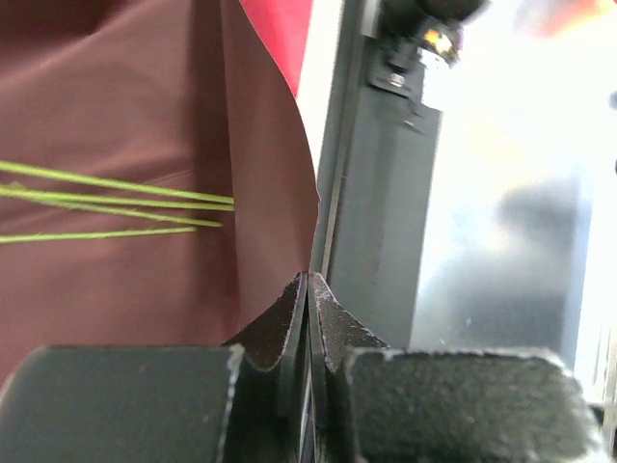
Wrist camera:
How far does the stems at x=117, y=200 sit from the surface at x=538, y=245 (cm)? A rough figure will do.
60 cm
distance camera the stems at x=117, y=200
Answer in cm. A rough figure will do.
37 cm
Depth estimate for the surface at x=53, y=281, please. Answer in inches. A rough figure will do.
14 in
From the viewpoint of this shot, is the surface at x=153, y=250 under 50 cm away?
Yes
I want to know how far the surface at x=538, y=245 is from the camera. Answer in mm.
594 mm
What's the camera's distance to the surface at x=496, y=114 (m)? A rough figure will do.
0.55 m
